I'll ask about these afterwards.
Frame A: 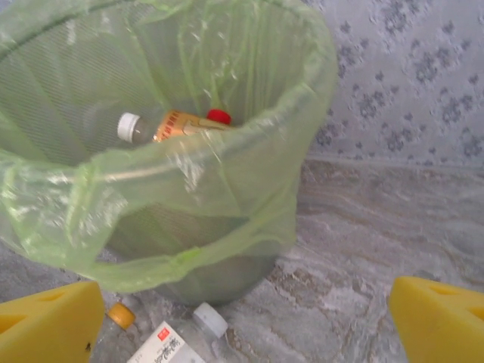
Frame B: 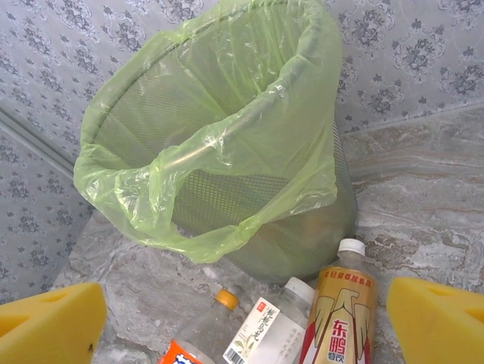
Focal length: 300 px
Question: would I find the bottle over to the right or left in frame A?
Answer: left

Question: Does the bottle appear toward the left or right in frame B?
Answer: right

